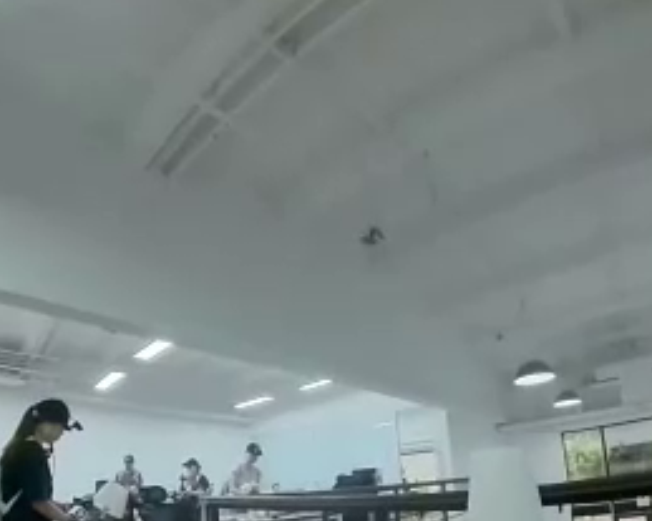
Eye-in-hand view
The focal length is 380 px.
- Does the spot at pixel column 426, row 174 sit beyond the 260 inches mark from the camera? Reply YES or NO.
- NO
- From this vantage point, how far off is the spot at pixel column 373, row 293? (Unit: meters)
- 4.332 meters
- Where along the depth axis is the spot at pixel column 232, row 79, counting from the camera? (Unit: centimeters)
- 245.2 centimeters
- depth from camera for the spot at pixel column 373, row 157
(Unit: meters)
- 3.236 meters
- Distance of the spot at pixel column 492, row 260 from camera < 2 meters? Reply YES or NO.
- NO
